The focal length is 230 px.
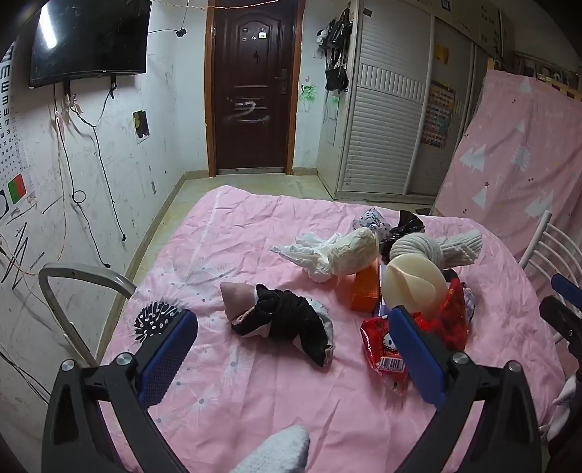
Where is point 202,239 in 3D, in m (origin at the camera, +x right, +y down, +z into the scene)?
(-0.112, 0.003, 0.277)

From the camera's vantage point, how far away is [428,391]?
2.33 inches

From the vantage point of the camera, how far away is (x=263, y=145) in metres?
2.272

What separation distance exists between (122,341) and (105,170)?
1123 millimetres

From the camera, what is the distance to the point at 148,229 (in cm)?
139.5

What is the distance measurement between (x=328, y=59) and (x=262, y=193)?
4.683 feet

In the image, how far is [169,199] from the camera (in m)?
1.798

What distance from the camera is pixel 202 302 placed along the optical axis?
0.650 ft

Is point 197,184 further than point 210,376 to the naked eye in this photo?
Yes

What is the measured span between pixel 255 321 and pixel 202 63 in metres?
2.362

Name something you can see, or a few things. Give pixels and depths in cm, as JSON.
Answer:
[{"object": "pink bed sheet", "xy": [252, 395], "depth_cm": 13.7}, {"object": "red crinkly snack wrapper", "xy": [387, 351], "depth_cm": 15.4}]

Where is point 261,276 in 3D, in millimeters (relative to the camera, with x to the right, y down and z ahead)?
(-30, 42, 235)

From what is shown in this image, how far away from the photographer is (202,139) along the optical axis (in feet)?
6.820

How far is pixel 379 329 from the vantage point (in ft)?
0.547

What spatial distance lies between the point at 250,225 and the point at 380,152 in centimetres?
185.3

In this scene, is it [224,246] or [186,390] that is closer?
[186,390]

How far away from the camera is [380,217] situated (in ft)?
1.004

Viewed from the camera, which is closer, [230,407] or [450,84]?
[230,407]
